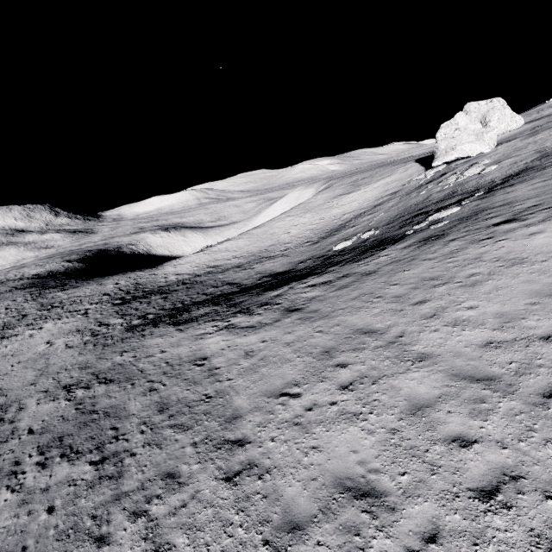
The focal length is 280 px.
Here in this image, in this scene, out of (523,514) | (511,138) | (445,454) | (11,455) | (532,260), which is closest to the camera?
(523,514)

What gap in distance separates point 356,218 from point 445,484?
3516cm

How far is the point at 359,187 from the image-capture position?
180ft

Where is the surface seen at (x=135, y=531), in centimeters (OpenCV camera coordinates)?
(-363, 663, 716)

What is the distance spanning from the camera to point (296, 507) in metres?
6.29

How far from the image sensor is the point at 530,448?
552cm

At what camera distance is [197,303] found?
27.1 metres

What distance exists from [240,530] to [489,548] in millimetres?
4842

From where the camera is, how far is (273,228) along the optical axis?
5509 centimetres

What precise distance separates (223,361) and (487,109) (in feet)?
177

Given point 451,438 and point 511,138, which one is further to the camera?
point 511,138

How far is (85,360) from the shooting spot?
20219 millimetres

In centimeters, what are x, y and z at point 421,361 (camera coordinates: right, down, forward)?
(449, 265, 853)

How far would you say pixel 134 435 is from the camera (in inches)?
425

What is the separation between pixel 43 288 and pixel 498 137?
280 feet

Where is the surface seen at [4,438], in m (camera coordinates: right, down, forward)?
(-13.22, 7.92, 13.45)

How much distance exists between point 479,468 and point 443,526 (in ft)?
4.45

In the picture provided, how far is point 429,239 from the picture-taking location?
16578mm

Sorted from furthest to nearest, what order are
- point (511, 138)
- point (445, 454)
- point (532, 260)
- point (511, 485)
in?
point (511, 138), point (532, 260), point (445, 454), point (511, 485)

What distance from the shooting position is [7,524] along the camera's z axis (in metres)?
8.70

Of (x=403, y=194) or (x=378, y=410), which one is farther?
(x=403, y=194)

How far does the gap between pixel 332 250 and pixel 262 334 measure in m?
15.3

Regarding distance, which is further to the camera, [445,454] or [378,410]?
[378,410]
